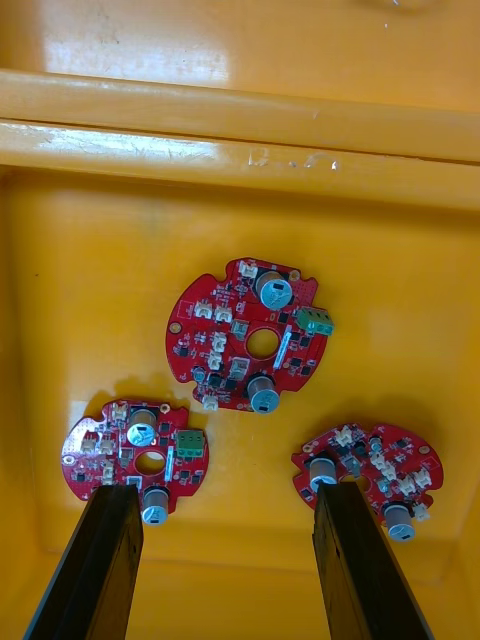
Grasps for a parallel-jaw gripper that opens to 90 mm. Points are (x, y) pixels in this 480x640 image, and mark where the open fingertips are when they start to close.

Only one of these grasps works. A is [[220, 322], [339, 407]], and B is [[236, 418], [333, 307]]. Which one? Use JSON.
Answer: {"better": "B", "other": "finger_hits_object"}

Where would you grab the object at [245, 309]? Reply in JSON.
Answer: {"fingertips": [[147, 322], [295, 258]]}

